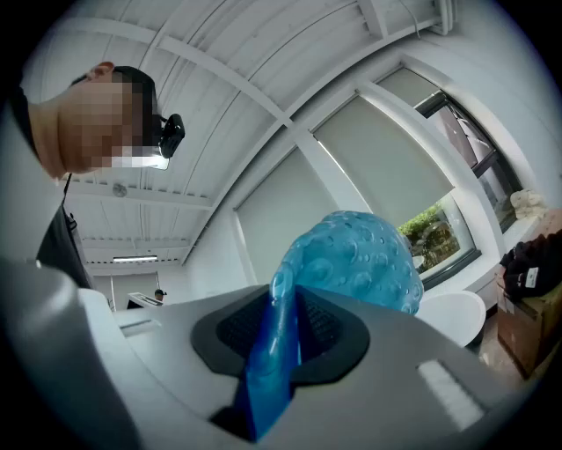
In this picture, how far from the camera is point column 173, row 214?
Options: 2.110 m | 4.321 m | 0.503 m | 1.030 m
2.110 m
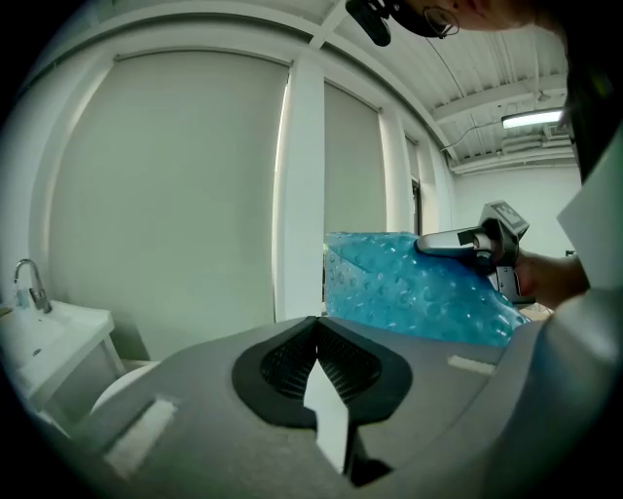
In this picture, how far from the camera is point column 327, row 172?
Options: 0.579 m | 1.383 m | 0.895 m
0.895 m
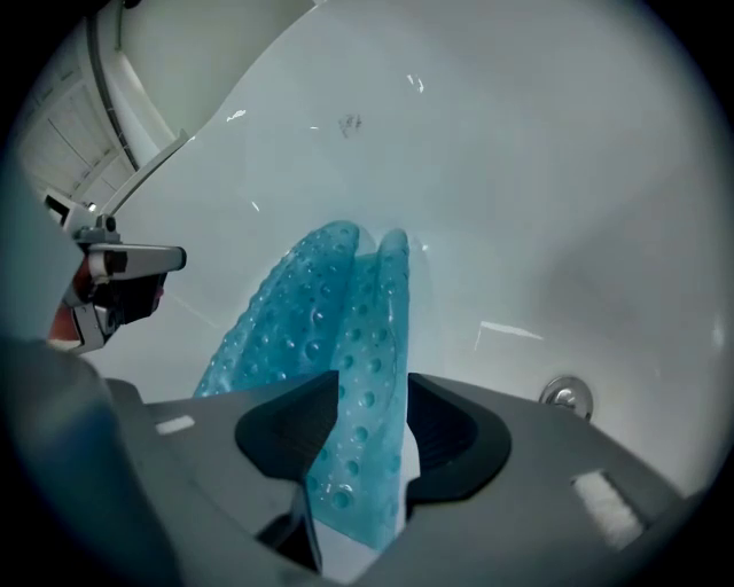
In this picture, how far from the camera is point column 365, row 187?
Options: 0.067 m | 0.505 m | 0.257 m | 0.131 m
0.257 m
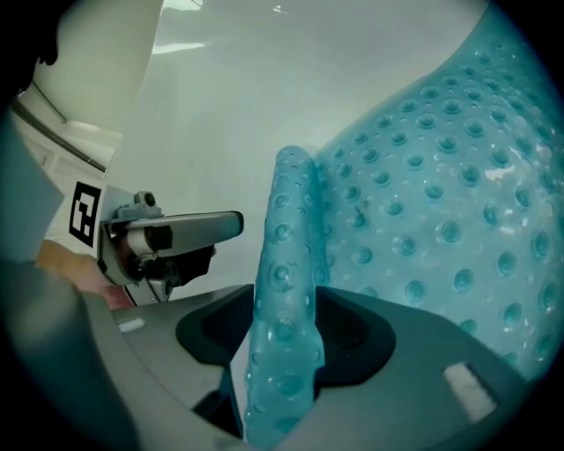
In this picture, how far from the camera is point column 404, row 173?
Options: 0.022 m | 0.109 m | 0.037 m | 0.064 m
0.109 m
